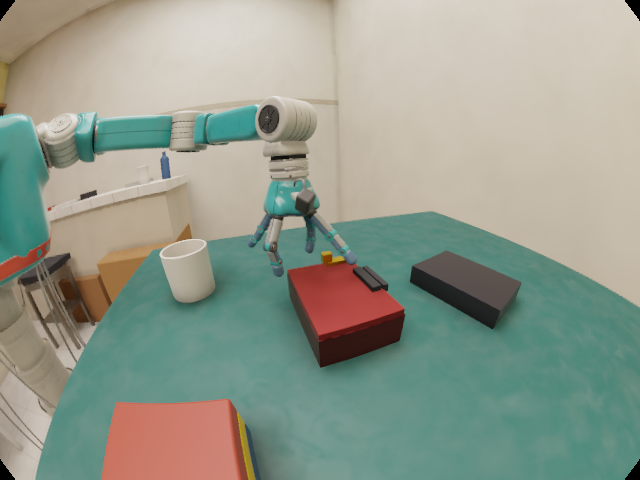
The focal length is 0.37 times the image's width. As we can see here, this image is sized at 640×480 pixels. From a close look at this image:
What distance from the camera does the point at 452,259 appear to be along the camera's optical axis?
407mm

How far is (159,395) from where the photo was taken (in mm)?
181

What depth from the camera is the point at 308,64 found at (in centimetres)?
170.6

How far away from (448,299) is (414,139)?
1.08 m

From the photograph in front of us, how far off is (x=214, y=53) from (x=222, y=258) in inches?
78.03

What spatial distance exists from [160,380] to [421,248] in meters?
0.59

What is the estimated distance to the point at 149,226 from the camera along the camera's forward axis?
3.900 feet

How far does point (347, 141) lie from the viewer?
1.91 meters

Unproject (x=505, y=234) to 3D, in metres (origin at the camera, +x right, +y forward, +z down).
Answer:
(0.732, 0.720, -0.022)

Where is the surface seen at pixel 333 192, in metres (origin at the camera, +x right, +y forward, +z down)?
(0.129, 2.206, -0.455)

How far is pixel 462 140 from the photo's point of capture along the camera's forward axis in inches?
32.96

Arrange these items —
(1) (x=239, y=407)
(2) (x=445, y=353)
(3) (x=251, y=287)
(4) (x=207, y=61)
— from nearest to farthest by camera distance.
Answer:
(1) (x=239, y=407)
(2) (x=445, y=353)
(3) (x=251, y=287)
(4) (x=207, y=61)

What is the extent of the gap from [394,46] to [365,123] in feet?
2.09

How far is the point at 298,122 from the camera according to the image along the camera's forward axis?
0.28 m

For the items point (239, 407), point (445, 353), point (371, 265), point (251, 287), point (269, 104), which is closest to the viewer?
point (239, 407)

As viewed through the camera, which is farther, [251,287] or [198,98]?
[198,98]

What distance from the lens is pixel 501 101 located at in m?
0.59

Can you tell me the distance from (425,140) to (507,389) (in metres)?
1.18

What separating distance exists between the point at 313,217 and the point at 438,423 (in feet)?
0.98

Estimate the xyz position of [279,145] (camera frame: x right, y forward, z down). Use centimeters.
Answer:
(-5.4, 28.9, -12.5)

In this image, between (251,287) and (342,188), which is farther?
(342,188)

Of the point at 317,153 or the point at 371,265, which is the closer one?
the point at 371,265

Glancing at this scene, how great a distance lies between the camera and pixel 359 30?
1289 millimetres
